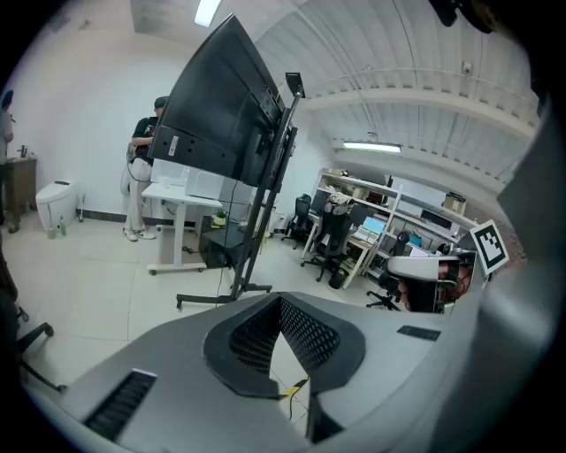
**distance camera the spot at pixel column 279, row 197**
~280 centimeters

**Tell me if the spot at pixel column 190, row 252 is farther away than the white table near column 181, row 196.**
Yes

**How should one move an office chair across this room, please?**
Roll it gently by its backrest.

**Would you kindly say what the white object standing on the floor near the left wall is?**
A toilet.

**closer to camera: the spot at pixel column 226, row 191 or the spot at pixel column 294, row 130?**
The spot at pixel column 294, row 130

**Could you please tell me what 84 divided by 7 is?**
84 divided by 7 is 12.

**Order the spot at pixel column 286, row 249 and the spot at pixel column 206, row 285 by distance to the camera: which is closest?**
The spot at pixel column 206, row 285

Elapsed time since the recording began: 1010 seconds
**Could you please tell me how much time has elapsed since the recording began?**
1010 seconds.

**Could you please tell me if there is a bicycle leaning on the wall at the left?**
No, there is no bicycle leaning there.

